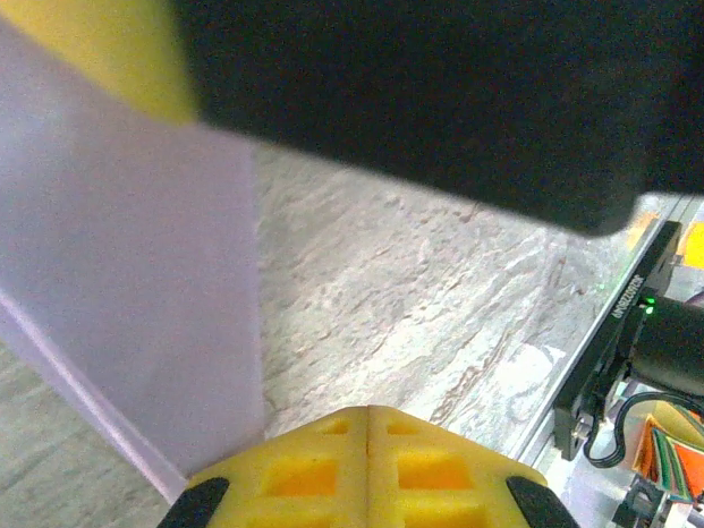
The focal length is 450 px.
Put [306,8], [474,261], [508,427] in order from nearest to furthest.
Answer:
[306,8], [474,261], [508,427]

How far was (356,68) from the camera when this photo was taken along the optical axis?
0.027m

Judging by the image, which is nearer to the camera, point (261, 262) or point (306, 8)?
point (306, 8)

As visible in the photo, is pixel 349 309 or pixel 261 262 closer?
pixel 261 262

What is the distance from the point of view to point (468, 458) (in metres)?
0.068

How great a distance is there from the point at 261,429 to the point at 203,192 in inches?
2.09

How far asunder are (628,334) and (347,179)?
0.273 m

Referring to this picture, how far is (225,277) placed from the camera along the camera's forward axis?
0.260 ft

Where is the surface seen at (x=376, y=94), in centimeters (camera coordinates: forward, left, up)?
(2.8, -0.2, 1.1)

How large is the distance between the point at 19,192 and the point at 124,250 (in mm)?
15

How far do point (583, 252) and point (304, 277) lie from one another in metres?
0.177

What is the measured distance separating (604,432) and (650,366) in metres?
0.052

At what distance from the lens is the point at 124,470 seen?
7.6 centimetres

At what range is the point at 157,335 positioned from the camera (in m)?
0.073

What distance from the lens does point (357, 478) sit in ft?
0.208

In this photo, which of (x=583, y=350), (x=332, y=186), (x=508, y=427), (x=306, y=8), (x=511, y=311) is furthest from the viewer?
(x=583, y=350)

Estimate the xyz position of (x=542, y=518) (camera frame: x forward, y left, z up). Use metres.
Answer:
(0.053, -0.023, -0.031)

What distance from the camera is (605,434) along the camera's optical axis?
27.8cm

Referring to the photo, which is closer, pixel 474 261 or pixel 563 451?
pixel 474 261

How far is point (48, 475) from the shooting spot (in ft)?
0.220

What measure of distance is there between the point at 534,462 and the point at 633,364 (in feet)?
0.324

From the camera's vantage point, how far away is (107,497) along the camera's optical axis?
2.94 inches

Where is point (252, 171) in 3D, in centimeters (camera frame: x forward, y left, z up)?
(7.7, 1.7, 1.6)
